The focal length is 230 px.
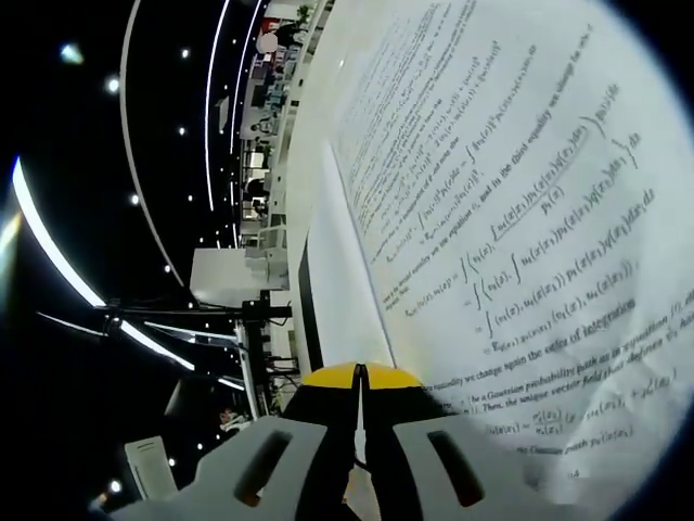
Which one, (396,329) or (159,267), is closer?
(396,329)

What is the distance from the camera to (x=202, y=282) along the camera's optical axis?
377.6cm

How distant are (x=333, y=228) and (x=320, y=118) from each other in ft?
0.787

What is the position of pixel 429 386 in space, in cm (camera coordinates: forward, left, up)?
(7.6, -2.8, -4.7)

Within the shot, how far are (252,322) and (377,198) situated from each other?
1.737 ft

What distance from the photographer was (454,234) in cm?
6.5

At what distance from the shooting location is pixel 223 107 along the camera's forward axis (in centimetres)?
413.9

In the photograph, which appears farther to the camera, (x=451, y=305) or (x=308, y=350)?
(x=308, y=350)

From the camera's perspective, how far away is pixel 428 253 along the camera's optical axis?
0.077 m

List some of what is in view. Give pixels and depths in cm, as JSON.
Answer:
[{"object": "printed page", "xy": [519, 217], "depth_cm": 4.3}]

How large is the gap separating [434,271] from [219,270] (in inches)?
186.19

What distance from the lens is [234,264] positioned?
159.84 inches

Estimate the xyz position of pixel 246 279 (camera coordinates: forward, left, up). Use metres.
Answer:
(4.004, 2.084, -0.270)

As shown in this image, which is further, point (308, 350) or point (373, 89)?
point (308, 350)

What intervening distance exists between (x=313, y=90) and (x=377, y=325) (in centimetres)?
54.3

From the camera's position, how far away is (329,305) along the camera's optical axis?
223mm

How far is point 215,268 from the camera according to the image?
3.948m

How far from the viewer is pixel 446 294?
0.228 ft
